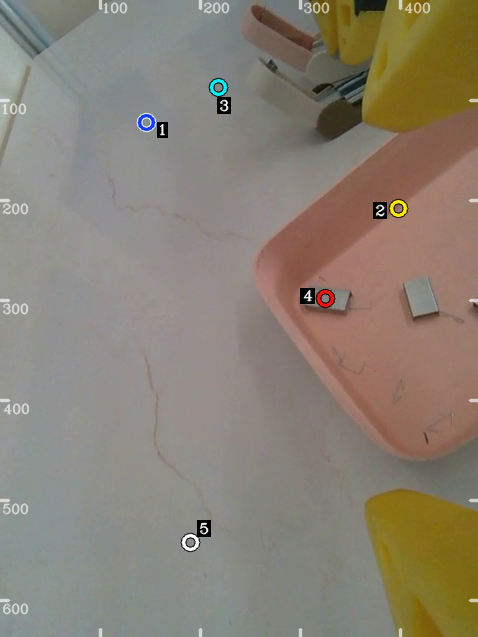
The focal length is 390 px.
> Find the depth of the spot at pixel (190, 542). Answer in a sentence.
From the lens, the spot at pixel (190, 542) is about 20.9 cm away.
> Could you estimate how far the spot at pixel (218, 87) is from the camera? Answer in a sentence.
By my estimate, the spot at pixel (218, 87) is 37.3 cm from the camera.
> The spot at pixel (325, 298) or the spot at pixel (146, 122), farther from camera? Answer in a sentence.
Of the spot at pixel (325, 298) and the spot at pixel (146, 122), the more remote from the camera is the spot at pixel (146, 122).
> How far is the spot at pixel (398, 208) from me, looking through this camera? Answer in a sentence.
The spot at pixel (398, 208) lies at roughly 22.8 cm from the camera.
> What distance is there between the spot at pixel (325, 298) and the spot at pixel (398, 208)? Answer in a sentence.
The vector from the spot at pixel (325, 298) to the spot at pixel (398, 208) has a length of 7.0 cm.
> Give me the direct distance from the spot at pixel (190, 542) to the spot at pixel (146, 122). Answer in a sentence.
The distance separating the spot at pixel (190, 542) and the spot at pixel (146, 122) is roughly 38.9 cm.
